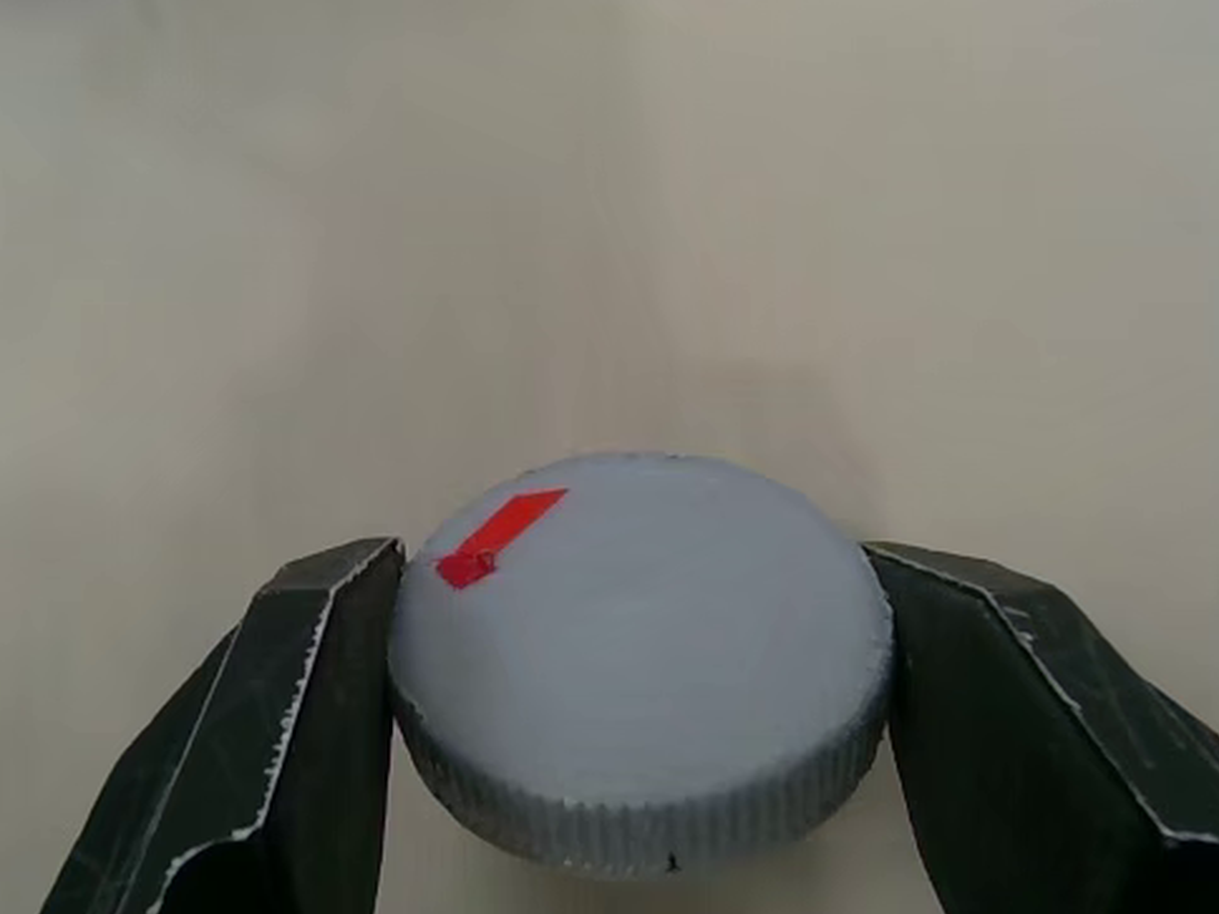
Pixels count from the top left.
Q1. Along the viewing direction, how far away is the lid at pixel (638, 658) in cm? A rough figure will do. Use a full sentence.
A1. The lid at pixel (638, 658) has a depth from the camera of 8 cm.

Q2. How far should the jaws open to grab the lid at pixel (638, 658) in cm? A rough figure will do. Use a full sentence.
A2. The span of the lid at pixel (638, 658) from edge to edge is 4 cm.

